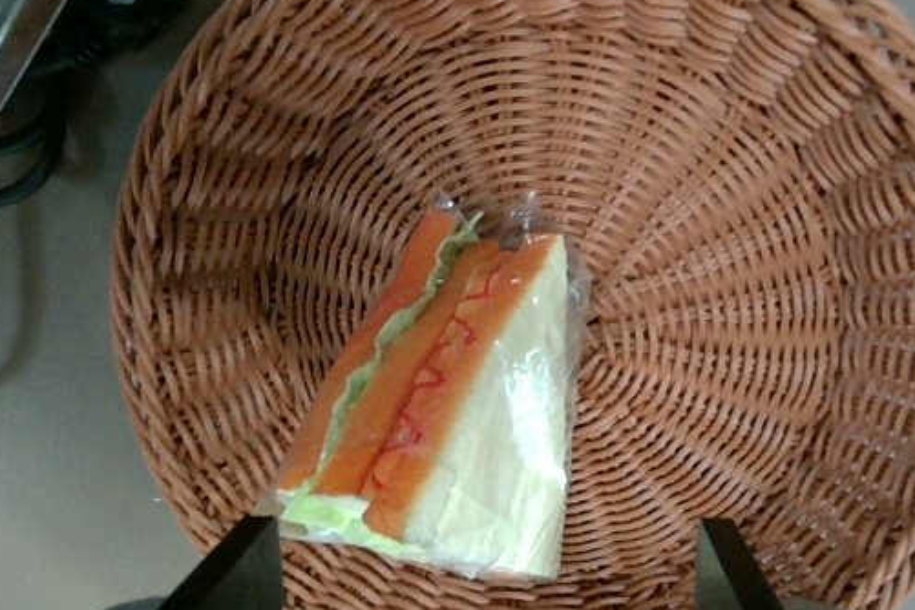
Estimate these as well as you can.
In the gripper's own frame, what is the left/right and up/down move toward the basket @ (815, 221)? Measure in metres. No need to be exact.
Move the gripper 0.11 m right and 0.07 m up.
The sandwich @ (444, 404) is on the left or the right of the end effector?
It's left for the sandwich @ (444, 404).
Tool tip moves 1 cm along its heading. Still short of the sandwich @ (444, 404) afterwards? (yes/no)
yes
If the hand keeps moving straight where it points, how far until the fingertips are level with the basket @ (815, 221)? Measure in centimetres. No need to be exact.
Roughly 10 cm.
